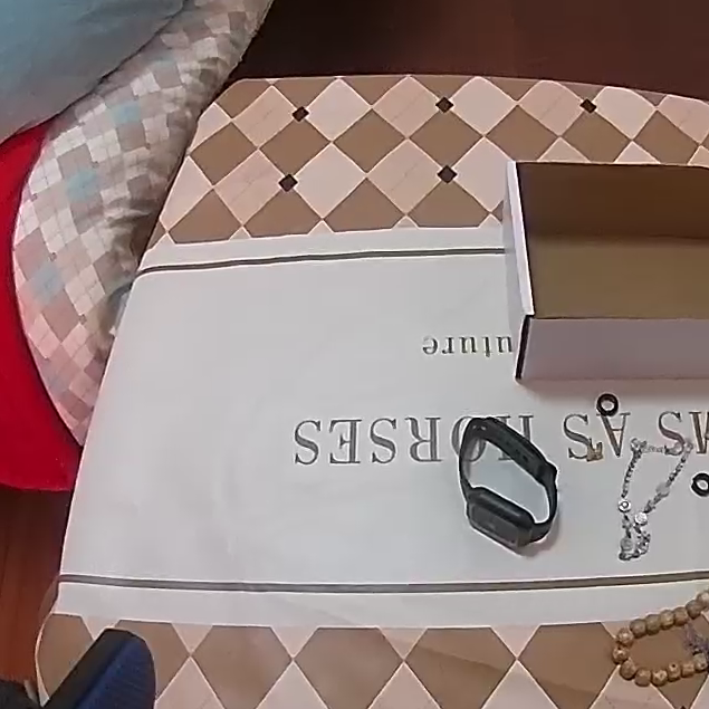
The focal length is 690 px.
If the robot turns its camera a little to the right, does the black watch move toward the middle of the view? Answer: yes
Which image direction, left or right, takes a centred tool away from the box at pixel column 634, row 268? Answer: left
